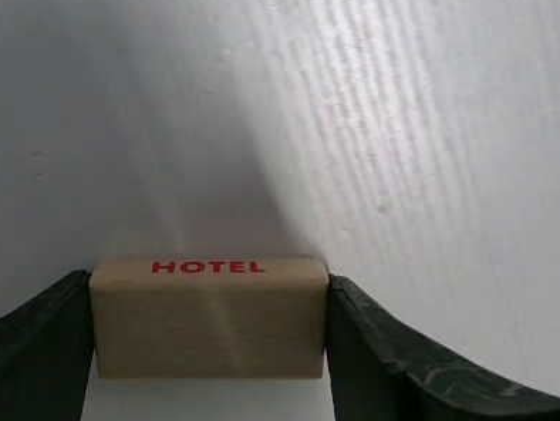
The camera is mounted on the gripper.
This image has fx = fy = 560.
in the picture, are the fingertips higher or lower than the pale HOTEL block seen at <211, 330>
Higher
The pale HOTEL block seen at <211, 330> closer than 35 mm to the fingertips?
Yes
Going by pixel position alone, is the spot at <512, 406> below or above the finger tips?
Below
